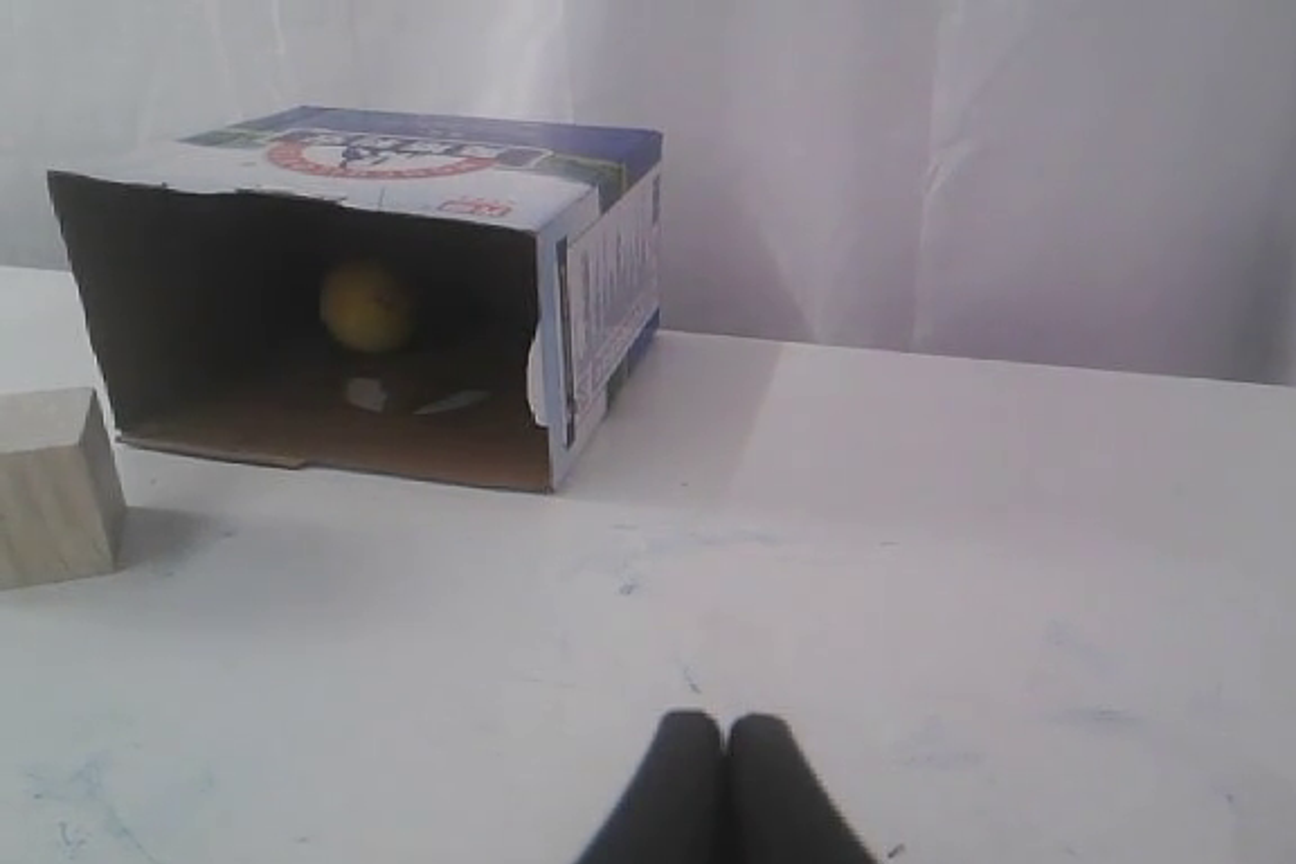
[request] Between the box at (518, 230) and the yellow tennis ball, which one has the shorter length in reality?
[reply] yellow tennis ball
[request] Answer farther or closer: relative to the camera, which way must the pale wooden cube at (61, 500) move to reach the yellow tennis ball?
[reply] farther
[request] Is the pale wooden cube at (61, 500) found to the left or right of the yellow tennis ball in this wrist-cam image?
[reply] left
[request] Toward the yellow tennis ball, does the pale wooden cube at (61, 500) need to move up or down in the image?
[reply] up
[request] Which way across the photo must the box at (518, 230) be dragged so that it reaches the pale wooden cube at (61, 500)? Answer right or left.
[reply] left
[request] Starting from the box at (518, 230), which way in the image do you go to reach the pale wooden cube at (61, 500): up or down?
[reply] down
